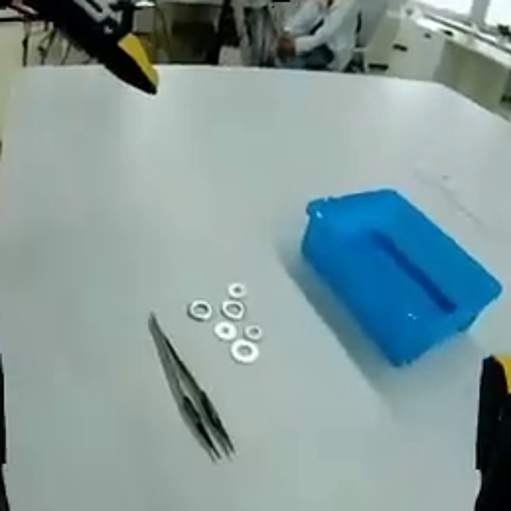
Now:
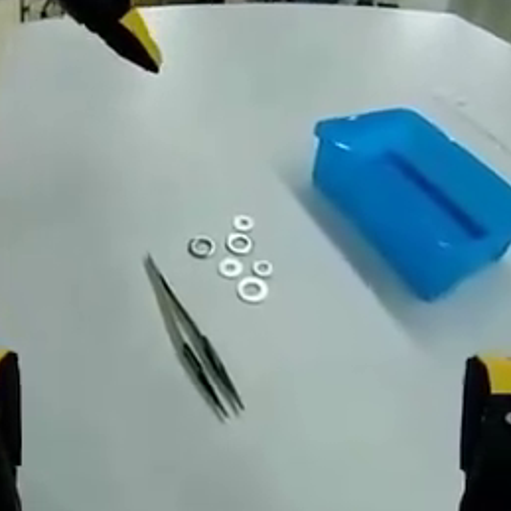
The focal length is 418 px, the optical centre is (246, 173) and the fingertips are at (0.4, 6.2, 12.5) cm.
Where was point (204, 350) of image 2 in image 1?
[203, 403]
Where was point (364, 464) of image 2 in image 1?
[341, 507]
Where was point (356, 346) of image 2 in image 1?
[335, 405]
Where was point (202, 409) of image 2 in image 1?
[199, 454]
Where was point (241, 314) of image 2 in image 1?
[235, 373]
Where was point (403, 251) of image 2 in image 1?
[379, 322]
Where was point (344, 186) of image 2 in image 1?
[329, 261]
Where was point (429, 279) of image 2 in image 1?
[401, 347]
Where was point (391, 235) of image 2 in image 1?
[370, 308]
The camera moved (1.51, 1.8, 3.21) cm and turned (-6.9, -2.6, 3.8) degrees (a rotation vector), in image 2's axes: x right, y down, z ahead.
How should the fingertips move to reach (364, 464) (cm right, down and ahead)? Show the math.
Match in image 1: (341, 507)
Lens distortion: too large to triangulate
Estimated depth ≈ 17.3 cm
Right of the camera ≈ 6.2 cm
Down from the camera ≈ 15.2 cm
From the fingertips = (right, down, depth) - fingertips = (6.2, 15.2, 17.3) - (0.4, 6.2, 12.5) = (5.8, 9.0, 4.8) cm
Would the fingertips close on that exact spot? no
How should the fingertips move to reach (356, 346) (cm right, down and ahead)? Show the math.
Match in image 1: (335, 405)
Lens distortion: too large to triangulate
Estimated depth ≈ 23.5 cm
Right of the camera ≈ 6.8 cm
Down from the camera ≈ 10.6 cm
From the fingertips = (right, down, depth) - fingertips = (6.8, 10.6, 23.5) - (0.4, 6.2, 12.5) = (6.4, 4.4, 11.0) cm
Would the fingertips close on that exact spot? no
